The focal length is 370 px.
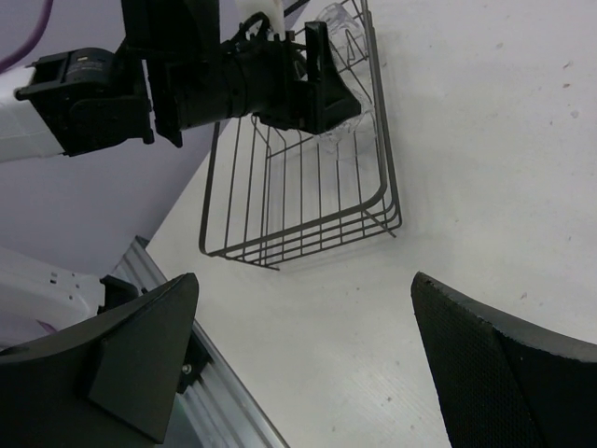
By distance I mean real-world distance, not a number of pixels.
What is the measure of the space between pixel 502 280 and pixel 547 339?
11.65 inches

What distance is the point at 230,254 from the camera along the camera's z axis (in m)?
0.579

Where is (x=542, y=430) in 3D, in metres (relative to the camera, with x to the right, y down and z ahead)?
(0.044, 0.037, 0.068)

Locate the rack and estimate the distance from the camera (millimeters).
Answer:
(298, 178), 568 millimeters

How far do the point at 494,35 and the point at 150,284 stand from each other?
669 millimetres

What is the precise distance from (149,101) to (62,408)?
10.82 inches

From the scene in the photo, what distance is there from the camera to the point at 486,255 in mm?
359

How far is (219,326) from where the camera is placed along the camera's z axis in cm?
53.6

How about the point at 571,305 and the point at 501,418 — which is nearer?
the point at 501,418

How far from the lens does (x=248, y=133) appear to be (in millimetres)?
704

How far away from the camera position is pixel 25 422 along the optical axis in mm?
61

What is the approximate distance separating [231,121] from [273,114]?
41.9 centimetres

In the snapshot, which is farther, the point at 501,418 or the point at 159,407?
the point at 159,407

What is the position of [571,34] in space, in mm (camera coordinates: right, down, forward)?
(292, -216, 400)

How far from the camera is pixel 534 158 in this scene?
368 millimetres

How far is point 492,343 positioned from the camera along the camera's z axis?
0.276 ft

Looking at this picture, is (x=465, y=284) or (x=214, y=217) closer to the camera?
(x=465, y=284)

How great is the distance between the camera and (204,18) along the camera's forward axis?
0.265 meters
